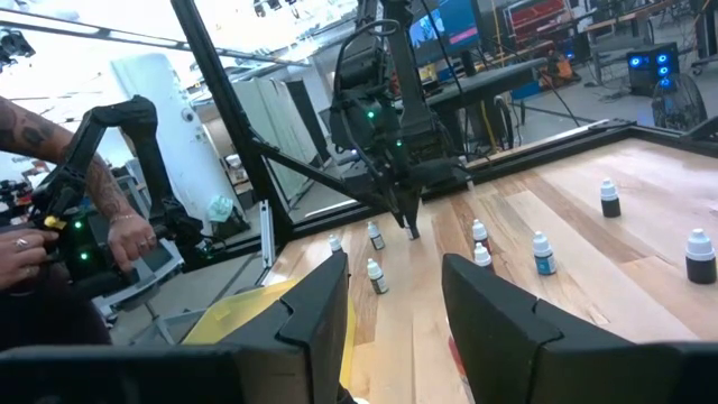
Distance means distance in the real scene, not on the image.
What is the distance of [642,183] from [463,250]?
0.935 ft

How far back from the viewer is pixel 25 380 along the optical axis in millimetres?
36

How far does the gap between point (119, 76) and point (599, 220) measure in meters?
3.339

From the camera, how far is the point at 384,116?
48.3cm

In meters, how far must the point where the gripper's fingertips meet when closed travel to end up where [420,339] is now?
0.297

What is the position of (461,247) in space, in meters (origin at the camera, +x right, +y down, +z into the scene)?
(0.149, 0.064, 0.530)

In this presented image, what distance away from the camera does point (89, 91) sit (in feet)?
11.314

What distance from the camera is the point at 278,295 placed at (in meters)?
0.465

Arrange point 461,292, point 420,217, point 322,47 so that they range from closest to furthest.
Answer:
1. point 461,292
2. point 420,217
3. point 322,47

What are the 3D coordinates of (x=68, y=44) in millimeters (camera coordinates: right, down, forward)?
(-2665, -1460, 3302)

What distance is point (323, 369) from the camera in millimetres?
71

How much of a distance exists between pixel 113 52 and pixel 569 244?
426.5cm

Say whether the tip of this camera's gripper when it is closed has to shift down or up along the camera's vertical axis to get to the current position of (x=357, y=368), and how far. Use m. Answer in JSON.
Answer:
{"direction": "down", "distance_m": 0.147}

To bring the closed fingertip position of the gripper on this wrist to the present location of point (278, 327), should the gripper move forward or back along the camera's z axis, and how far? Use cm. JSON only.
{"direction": "back", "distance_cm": 4.6}

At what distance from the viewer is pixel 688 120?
2.584m

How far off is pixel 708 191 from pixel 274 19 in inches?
179.23

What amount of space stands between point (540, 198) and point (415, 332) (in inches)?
13.87

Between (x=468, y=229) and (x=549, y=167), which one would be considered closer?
(x=468, y=229)

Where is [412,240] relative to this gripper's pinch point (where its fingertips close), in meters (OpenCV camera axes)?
(0.078, 0.044, 0.500)

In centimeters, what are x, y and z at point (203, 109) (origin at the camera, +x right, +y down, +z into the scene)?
(-137.4, -83.0, 319.4)

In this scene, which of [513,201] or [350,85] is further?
[513,201]

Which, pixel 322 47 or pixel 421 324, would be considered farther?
pixel 322 47

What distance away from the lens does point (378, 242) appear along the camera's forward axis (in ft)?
2.013

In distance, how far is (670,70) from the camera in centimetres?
305.5

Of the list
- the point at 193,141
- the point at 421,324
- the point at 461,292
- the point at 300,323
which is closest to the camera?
the point at 300,323

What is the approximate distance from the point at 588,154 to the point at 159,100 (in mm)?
3186

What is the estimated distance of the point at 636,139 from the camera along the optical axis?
26.99 inches
